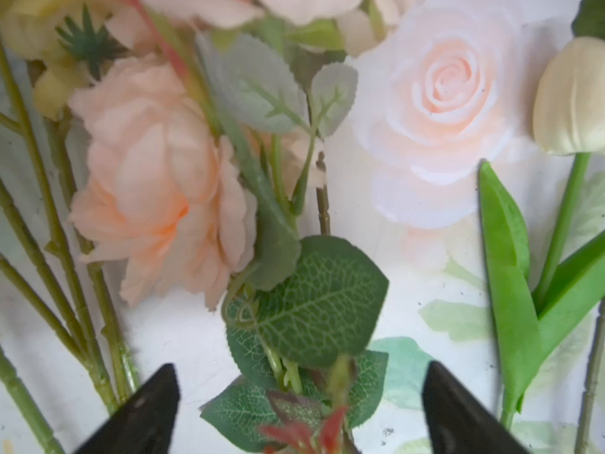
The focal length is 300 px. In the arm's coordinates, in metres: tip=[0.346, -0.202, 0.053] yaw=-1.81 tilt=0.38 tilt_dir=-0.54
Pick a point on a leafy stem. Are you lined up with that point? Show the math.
Leafy stem: at (303, 323)
Where the gripper would land: (293, 318)
Error right in the image ≈ -0.003 m
Error up in the image ≈ 0.026 m
Image right, in the arm's axes = (cos(yaw), sin(yaw)) = (cos(-1.81), sin(-1.81)) = (-0.237, -0.972)
Image up, in the arm's axes = (-sin(yaw), cos(yaw)) = (0.972, -0.237)
Move = error right · image right + error up · image up = -0.003 · (-0.237, -0.972) + 0.026 · (0.972, -0.237) = (0.026, -0.003) m
Goal = tip + move = (0.346, -0.202) + (0.026, -0.003) = (0.372, -0.205) m
Distance to move = √(0.026² + (-0.003)²) = 0.026 m
Lined up (within 0.02 m)? 0.026 ≥ 0.02, so no
